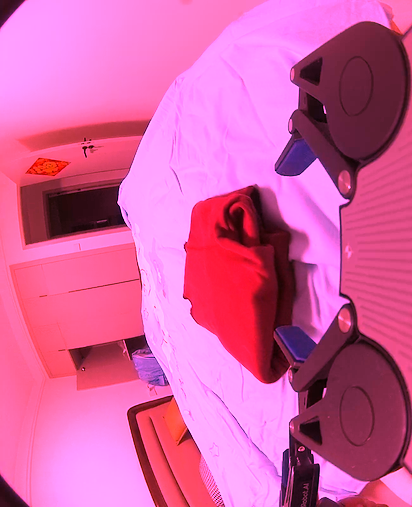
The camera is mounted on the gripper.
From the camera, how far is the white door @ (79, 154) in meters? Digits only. 2.00
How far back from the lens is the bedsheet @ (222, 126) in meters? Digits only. 0.32
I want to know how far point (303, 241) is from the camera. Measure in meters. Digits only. 0.23
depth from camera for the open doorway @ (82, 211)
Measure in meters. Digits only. 3.84
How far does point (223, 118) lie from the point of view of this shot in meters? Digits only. 0.31
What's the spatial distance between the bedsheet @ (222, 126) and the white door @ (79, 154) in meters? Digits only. 2.38
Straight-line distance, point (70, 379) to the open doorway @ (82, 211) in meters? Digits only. 2.95
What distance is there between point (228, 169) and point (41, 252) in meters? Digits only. 3.12
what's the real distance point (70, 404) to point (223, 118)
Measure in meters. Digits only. 3.50
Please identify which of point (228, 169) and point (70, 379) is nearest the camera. point (228, 169)
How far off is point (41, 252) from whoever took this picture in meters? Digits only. 2.41
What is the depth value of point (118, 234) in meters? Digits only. 2.84
